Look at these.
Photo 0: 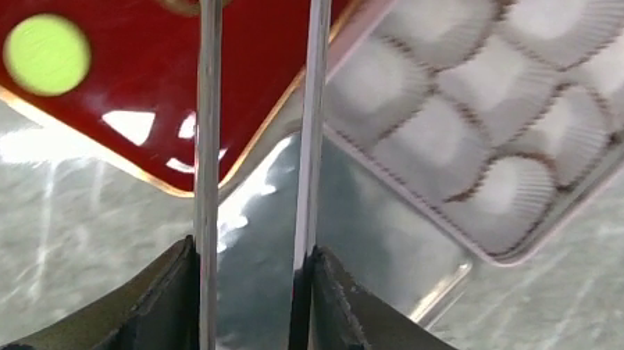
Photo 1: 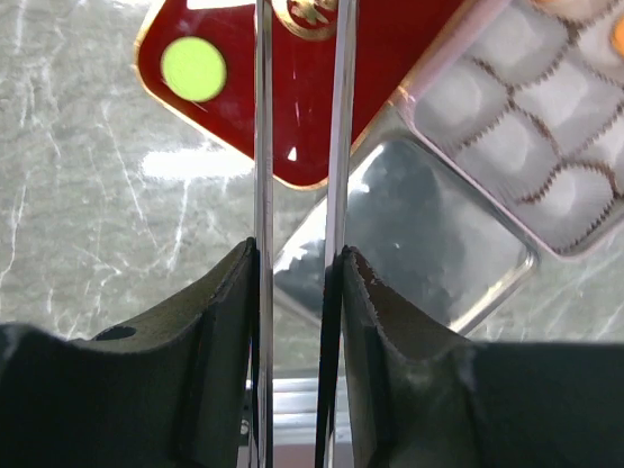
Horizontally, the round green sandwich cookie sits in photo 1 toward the left.
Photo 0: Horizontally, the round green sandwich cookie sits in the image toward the left.
